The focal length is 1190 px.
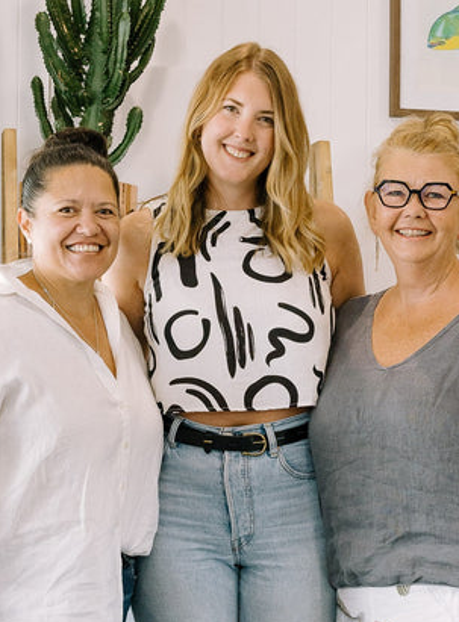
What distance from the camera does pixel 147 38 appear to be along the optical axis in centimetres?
301

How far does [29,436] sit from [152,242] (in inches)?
19.7

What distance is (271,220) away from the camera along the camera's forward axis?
209cm

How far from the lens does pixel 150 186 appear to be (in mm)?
3267

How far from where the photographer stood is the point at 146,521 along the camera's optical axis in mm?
1928

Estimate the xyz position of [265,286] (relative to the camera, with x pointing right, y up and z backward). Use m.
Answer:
(0.06, 0.04, -2.05)

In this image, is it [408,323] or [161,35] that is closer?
[408,323]

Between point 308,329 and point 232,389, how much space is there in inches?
6.7

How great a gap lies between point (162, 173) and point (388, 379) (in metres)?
1.51

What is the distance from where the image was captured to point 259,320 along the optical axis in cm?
202

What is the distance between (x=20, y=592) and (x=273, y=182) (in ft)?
2.69

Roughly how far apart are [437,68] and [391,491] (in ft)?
5.86

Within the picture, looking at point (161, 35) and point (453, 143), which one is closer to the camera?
point (453, 143)

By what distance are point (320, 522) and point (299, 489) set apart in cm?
7

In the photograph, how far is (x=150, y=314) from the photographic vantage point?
6.81ft

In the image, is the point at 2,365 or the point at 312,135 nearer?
the point at 2,365

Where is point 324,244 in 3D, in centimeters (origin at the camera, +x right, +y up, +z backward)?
(17, 12, -216)

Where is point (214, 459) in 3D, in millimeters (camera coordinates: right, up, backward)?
(-26, -250, -1985)

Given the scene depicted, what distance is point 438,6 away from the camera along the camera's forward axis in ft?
11.0

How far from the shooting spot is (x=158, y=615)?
6.48ft

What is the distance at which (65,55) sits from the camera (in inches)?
119
